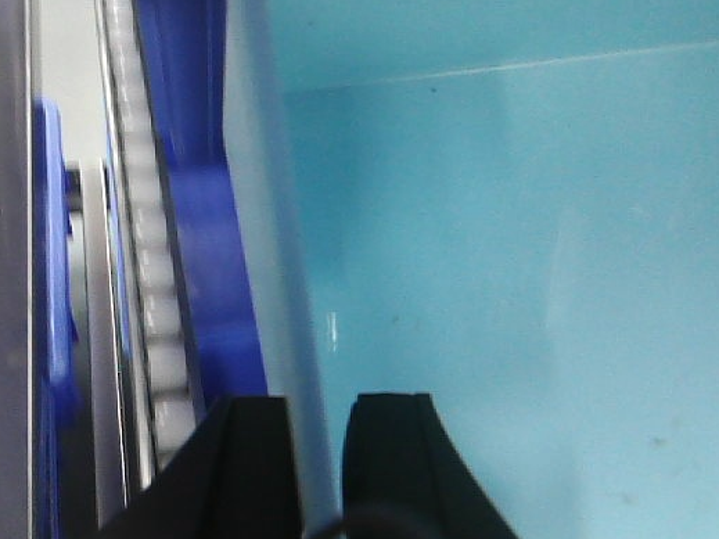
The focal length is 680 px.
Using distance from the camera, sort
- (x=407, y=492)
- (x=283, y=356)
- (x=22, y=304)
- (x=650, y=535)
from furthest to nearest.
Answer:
(x=22, y=304)
(x=650, y=535)
(x=283, y=356)
(x=407, y=492)

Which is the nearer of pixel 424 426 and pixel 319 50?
pixel 424 426

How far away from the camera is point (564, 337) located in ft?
0.706

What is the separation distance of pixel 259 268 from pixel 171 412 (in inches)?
10.74

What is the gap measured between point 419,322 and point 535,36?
0.339ft

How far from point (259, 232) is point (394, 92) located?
104 millimetres

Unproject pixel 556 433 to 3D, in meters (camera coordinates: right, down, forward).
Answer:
(0.059, 0.050, 0.216)

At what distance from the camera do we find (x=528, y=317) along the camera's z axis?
214mm

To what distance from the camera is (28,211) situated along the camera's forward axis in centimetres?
42.1

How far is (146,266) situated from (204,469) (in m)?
0.375

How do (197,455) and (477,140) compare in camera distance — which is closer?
(197,455)

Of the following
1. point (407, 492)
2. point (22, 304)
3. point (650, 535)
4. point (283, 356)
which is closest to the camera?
point (407, 492)

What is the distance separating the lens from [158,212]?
0.468 meters

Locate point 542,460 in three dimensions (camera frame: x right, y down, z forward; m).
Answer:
(0.055, 0.058, 0.216)

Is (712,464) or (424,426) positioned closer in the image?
(424,426)

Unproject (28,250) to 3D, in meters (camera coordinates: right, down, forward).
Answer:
(-0.201, -0.012, 0.405)

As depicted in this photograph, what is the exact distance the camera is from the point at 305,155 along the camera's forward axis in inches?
9.07

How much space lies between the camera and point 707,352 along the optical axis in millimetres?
219

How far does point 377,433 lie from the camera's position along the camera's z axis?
0.320 feet

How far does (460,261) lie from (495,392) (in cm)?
4.2

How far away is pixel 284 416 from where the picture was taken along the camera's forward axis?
4.10 inches

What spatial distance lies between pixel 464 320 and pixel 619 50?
0.107m

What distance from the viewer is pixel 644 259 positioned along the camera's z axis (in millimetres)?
219
